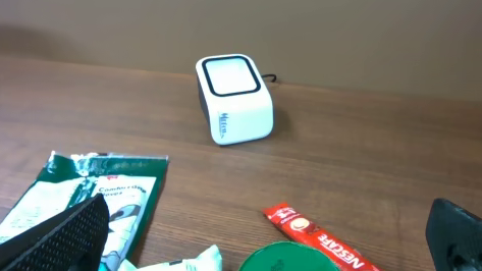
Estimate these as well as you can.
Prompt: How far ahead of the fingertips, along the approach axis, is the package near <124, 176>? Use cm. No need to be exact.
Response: 23 cm

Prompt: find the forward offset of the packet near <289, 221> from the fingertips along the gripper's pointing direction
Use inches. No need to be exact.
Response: 6 in

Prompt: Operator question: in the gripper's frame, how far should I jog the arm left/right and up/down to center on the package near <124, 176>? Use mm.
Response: left: 164 mm, down: 170 mm

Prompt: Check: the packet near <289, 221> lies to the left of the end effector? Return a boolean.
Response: false

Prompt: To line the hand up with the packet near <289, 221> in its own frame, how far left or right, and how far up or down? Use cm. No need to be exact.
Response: right: 2 cm, down: 17 cm

